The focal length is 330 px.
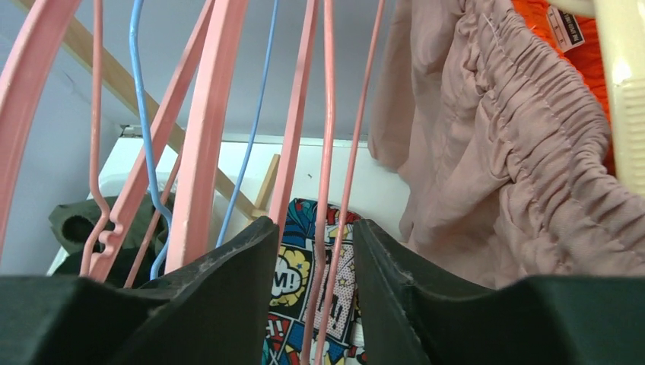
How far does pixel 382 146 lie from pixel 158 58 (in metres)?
0.431

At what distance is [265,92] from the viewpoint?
61.7cm

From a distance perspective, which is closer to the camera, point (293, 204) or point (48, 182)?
point (293, 204)

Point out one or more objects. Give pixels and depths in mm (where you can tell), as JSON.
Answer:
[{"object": "pink hangers", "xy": [205, 114]}, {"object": "gathered waistband", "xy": [532, 114], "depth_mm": 105}]

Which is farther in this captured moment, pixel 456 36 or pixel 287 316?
pixel 287 316

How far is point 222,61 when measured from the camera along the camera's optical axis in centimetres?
13.2

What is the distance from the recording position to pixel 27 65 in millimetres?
161

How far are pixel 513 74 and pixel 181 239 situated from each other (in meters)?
0.132

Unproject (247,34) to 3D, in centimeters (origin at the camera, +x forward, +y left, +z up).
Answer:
(49.5, 11.0, 22.2)

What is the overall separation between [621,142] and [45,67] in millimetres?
235

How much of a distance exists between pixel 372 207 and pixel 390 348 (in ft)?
1.742

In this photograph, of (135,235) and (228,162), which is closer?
(135,235)

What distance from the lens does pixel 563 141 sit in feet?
0.296

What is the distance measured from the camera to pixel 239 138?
2.460ft

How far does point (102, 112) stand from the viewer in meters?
0.820

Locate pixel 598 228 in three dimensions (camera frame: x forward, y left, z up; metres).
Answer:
(0.075, -0.064, -0.011)

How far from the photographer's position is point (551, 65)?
10.0cm

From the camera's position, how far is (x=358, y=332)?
487 millimetres
